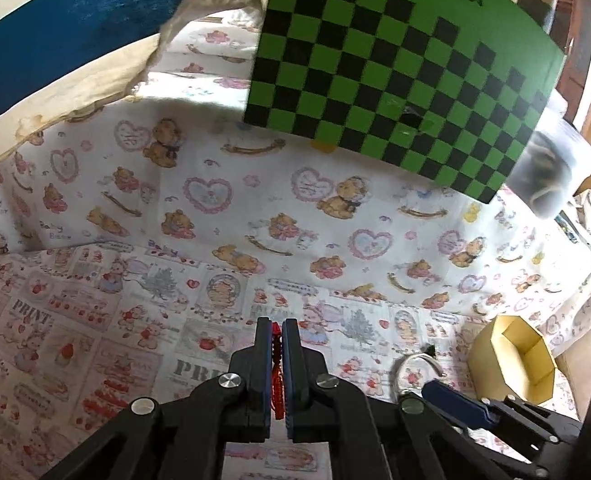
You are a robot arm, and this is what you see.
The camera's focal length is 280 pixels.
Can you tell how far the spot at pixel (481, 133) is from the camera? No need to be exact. about 13 centimeters
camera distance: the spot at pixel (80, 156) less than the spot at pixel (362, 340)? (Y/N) Y
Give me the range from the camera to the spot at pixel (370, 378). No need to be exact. about 20 centimeters
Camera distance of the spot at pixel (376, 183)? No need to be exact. about 18 centimeters
